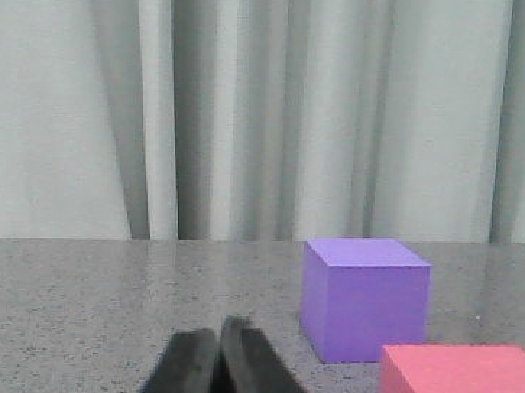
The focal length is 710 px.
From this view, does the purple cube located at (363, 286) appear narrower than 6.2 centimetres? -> No
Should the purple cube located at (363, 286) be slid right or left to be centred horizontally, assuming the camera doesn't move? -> left
